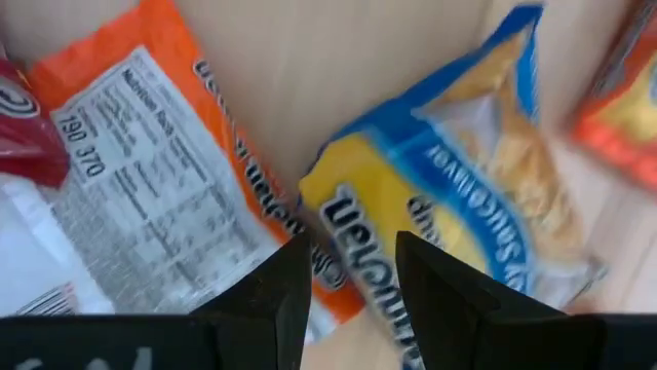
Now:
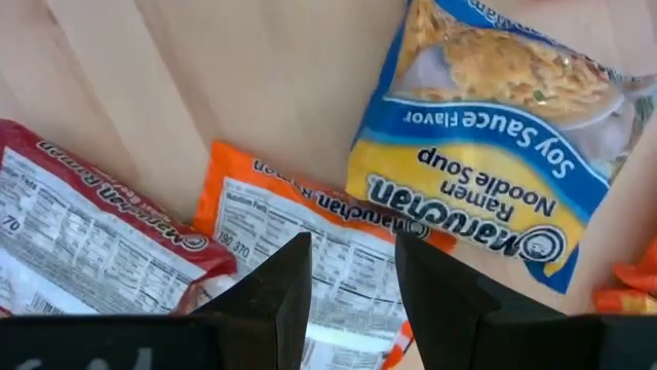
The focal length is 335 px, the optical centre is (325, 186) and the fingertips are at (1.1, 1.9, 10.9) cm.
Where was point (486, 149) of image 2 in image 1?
[468, 240]
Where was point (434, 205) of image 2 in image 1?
[384, 265]
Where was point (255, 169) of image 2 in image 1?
[195, 69]
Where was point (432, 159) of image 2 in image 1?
[420, 214]
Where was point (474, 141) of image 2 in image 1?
[466, 224]
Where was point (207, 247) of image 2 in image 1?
[32, 120]
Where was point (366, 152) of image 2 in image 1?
[357, 154]
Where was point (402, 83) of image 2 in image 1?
[449, 114]
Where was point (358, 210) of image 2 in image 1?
[286, 211]
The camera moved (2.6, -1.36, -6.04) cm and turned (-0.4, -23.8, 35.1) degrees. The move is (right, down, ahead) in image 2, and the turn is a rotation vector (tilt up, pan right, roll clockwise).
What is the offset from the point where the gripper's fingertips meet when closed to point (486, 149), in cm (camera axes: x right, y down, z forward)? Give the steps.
Match in image 1: (468, 240)
Lens distortion: small
Without the rotation = (468, 240) rotated by (0.4, 23.8, -35.1) degrees = (681, 80)
Parallax in x = 681 - 486 = 195 px
Pixels from centre = 681 - 325 = 356 px
Depth = (focal length * move right - pixels from centre * move ahead) / parallax = (335 * 2.6 - 356 * (-6.04)) / 195 = (871 - (-2150.24)) / 195 = 3021.24 / 195 = 15.5 cm
Right of the camera = (x - centre x) * depth / focal length = (486 - 325) * 15.5 / 335 = 7.4 cm
Down from the camera = (y - centre y) * depth / focal length = (149 - 186) * 15.5 / 335 = -1.7 cm
From the fingertips = (right, down, depth) - fingertips = (7.4, -1.7, 15.5) - (1.1, 1.9, 10.9) = (6.3, -3.6, 4.6) cm
Between the fingers? no
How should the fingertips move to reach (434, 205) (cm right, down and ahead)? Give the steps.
Match in image 1: (384, 265)
Lens distortion: small
Without the rotation = (384, 265) rotated by (0.4, 23.8, -35.1) degrees = (585, 173)
Parallax in x = 585 - 434 = 151 px
Pixels from centre = 585 - 325 = 260 px
Depth = (focal length * move right - pixels from centre * move ahead) / parallax = (335 * 2.6 - 260 * (-6.04)) / 151 = (871 - (-1570.4)) / 151 = 2441.4 / 151 = 16.2 cm
Right of the camera = (x - centre x) * depth / focal length = (434 - 325) * 16.2 / 335 = 5.3 cm
Down from the camera = (y - centre y) * depth / focal length = (205 - 186) * 16.2 / 335 = 0.9 cm
From the fingertips = (right, down, depth) - fingertips = (5.3, 0.9, 16.2) - (1.1, 1.9, 10.9) = (4.2, -1.0, 5.3) cm
Between the fingers? no
